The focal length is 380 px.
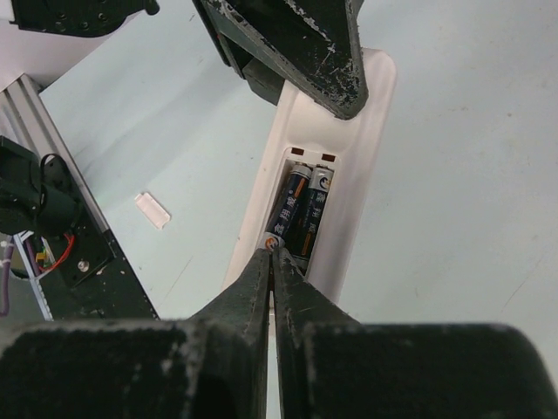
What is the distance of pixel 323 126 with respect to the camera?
15.9 cm

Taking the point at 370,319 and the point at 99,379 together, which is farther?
the point at 370,319

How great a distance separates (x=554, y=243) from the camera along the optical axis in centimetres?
36.4

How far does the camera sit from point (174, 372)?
0.032 metres

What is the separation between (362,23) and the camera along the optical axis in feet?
1.653

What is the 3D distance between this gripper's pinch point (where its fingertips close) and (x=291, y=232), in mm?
14

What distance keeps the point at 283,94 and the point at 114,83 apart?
1.684 ft

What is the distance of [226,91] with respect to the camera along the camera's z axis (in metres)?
0.523

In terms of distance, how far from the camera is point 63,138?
0.572 m

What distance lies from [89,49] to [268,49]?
66.5 centimetres

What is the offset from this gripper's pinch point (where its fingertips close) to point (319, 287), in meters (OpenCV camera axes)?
(0.019, 0.014, 0.002)

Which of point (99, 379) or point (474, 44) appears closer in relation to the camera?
point (99, 379)

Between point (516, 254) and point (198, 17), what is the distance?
0.542 meters

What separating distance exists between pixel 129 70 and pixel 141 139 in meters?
0.135

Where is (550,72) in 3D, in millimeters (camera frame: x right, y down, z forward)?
(303, -154, 421)

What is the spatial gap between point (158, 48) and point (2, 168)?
307 mm

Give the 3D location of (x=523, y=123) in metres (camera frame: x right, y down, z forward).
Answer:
(0.266, -0.093, 0.409)

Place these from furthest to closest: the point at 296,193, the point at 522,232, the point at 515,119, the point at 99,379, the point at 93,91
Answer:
the point at 93,91 > the point at 515,119 > the point at 522,232 > the point at 296,193 > the point at 99,379

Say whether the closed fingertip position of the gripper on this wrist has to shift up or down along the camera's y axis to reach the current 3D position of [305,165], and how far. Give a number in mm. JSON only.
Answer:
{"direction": "up", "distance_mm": 37}

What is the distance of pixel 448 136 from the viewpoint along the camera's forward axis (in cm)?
42.5

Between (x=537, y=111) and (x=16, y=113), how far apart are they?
0.753 m

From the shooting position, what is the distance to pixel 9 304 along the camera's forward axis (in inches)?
19.11

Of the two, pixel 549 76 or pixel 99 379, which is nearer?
pixel 99 379

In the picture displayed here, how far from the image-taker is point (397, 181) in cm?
42.2

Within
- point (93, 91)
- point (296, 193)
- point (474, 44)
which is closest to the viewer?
point (296, 193)

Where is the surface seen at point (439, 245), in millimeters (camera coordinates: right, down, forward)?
(166, 37, 389)

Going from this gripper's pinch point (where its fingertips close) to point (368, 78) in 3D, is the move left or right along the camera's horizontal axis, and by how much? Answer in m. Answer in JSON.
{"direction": "right", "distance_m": 0.041}
